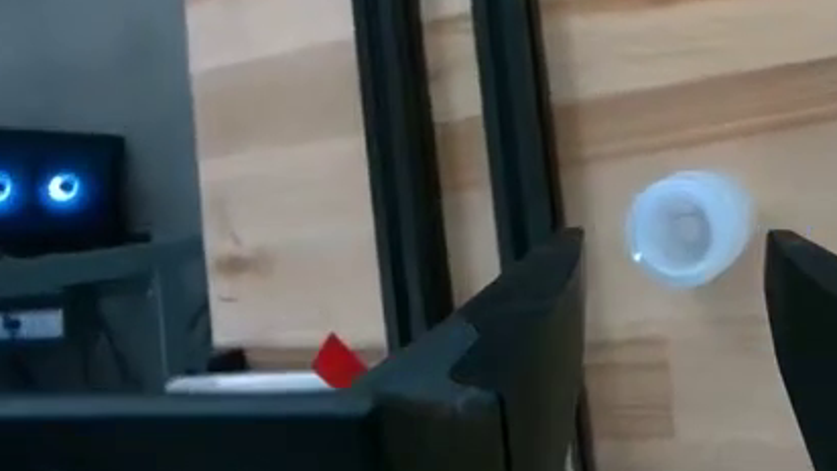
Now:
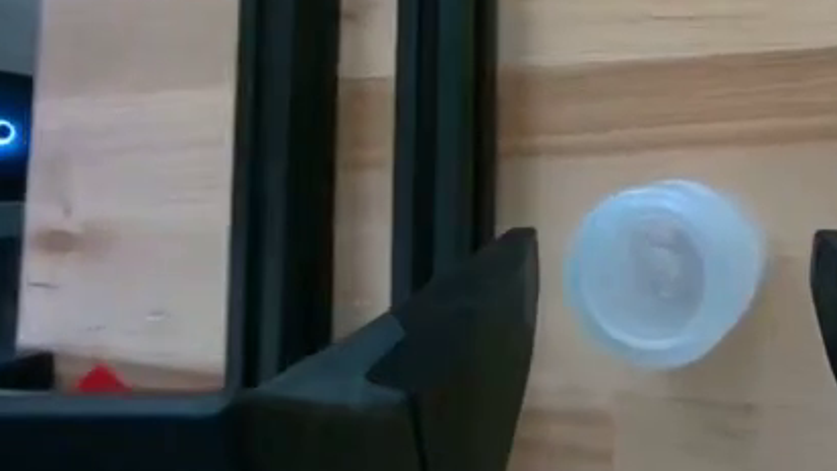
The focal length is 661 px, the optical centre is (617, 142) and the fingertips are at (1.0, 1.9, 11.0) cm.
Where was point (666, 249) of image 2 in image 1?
[687, 216]
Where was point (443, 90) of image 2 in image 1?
[519, 125]
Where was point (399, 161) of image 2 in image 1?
[494, 178]
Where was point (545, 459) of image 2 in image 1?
[617, 376]
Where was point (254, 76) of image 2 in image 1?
[377, 127]
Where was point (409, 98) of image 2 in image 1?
[495, 131]
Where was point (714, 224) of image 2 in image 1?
[717, 199]
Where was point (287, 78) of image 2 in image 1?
[403, 128]
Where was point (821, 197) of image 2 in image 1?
[791, 170]
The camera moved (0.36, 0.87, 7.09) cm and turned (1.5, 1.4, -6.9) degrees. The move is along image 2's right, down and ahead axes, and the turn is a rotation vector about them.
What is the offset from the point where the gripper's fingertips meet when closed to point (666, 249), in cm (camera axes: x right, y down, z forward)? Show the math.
Same point in image 1: (687, 216)
Lens distortion: small
Without the rotation = (687, 216) rotated by (-1.5, -1.4, 6.9) degrees = (661, 240)
Disparity in y = 240 - 249 = -9 px, too small to triangulate
Estimated depth ≈ 14.5 cm
Right of the camera = (x - centre x) × depth / focal length = (666 - 617) × 14.5 / 661 = 1.1 cm
Down from the camera = (y - centre y) × depth / focal length = (249 - 142) × 14.5 / 661 = 2.3 cm
From the fingertips = (right, down, depth) - fingertips = (1.1, 2.3, 14.5) - (1.0, 1.9, 11.0) = (0.1, 0.4, 3.5) cm
Between the fingers? no
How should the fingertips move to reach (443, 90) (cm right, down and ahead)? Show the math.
Same point in image 1: (519, 125)
Lens distortion: small
Without the rotation = (519, 125) rotated by (-1.5, -1.4, 6.9) degrees = (504, 130)
Disparity in x = 504 - 443 = 61 px
Pixels from centre = 504 - 617 = -113 px
Depth = (focal length × move right - pixels from centre × move ahead) / disparity = (661 × 0.36 - (-113) × 7.09) / 61 = (237.96 - (-801.17)) / 61 = 1039.13 / 61 = 17.0 cm
Right of the camera = (x - centre x) × depth / focal length = (443 - 617) × 17.0 / 661 = -4.5 cm
Down from the camera = (y - centre y) × depth / focal length = (90 - 142) × 17.0 / 661 = -1.3 cm
From the fingertips = (right, down, depth) - fingertips = (-4.5, -1.3, 17.0) - (1.0, 1.9, 11.0) = (-5.5, -3.2, 6.0) cm
Between the fingers? no
